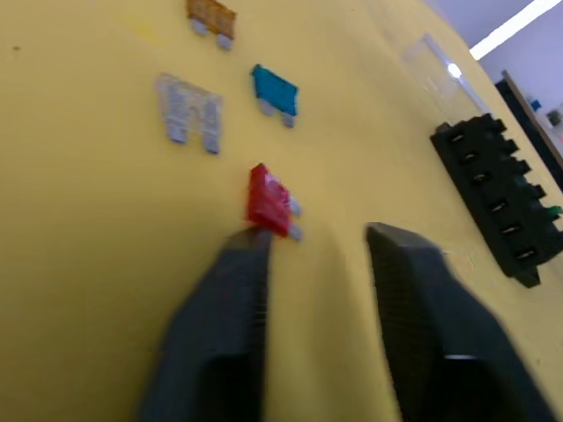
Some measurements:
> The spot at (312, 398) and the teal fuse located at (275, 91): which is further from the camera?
The teal fuse located at (275, 91)
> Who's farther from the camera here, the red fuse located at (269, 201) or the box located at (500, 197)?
The box
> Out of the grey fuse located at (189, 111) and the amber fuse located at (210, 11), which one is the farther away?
The amber fuse
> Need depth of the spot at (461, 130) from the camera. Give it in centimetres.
24.9cm
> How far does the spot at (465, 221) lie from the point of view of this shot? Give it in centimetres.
22.4cm
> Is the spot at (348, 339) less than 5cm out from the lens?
Nope
